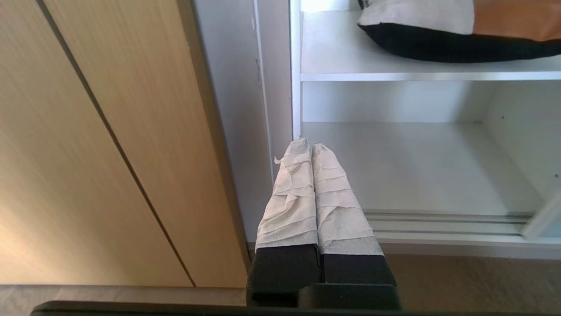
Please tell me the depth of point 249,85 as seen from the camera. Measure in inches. Around 20.2 in.
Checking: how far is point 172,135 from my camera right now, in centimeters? I'd say 44.6 cm.
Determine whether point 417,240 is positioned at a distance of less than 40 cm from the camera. No.
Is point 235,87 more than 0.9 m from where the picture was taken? No.
